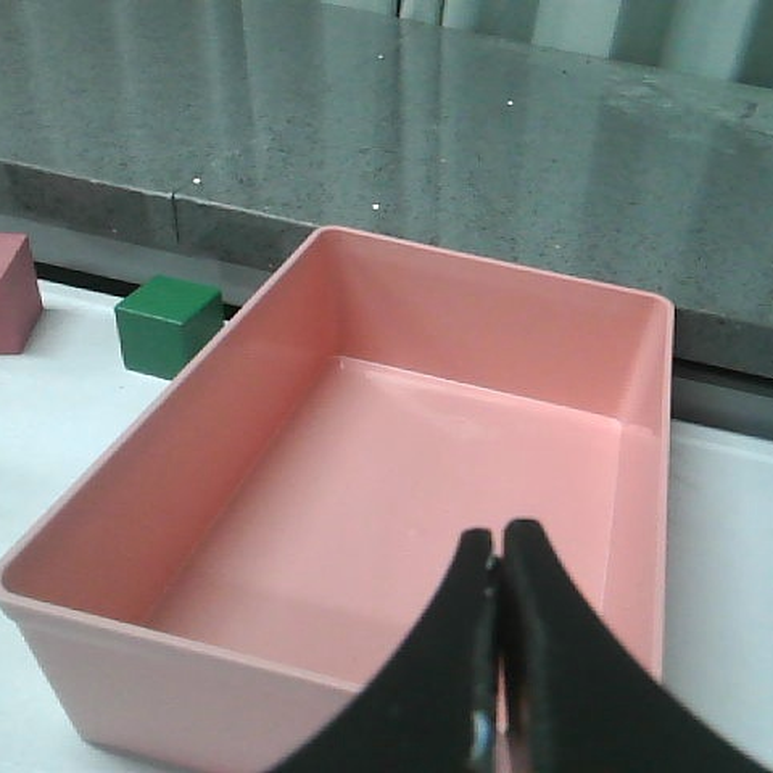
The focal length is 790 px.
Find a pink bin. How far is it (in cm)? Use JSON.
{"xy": [406, 393], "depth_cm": 55.4}
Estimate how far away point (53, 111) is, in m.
0.637
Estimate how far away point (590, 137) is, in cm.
78.4
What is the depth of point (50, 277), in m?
0.620
